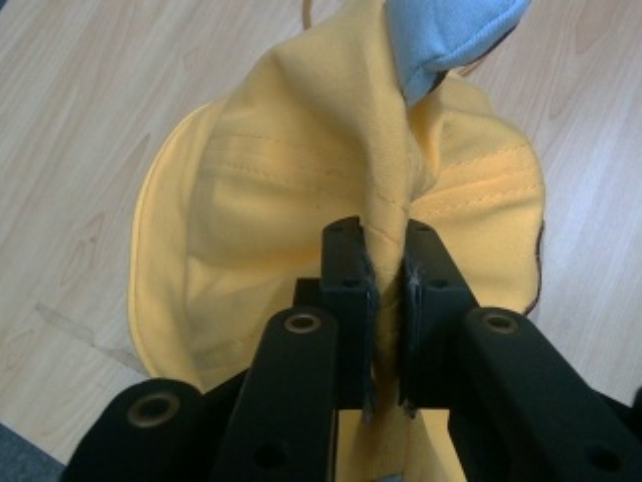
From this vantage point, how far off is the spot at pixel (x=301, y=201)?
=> Somewhere near 148 millimetres.
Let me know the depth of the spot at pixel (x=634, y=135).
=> Roughly 301 millimetres from the viewpoint.
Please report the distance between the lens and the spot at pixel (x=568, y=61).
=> It's roughly 319 millimetres from the lens.
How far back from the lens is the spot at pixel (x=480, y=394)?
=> It's 64 millimetres away.
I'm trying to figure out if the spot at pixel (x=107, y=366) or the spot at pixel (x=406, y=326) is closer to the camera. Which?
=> Pretty sure it's the spot at pixel (x=406, y=326).
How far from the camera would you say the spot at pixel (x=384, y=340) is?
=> 91 millimetres from the camera.
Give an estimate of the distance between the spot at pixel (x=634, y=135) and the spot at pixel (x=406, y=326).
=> Looks like 314 millimetres.
